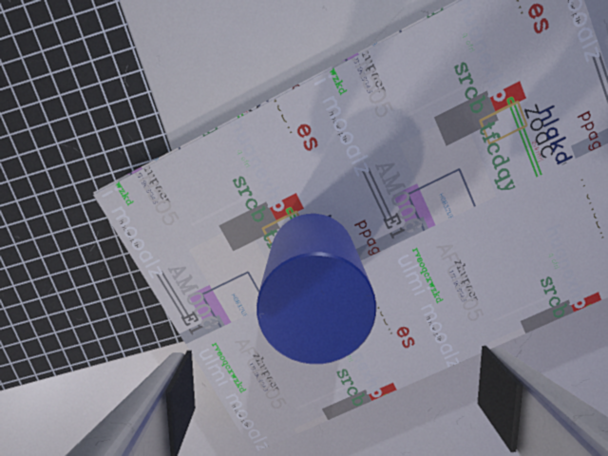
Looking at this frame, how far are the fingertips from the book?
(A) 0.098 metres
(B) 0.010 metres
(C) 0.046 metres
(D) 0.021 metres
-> (A)
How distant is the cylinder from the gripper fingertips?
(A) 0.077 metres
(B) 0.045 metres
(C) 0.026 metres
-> (C)
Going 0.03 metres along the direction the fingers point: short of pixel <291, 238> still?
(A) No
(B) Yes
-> (B)
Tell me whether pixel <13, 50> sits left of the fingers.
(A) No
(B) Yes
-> (B)
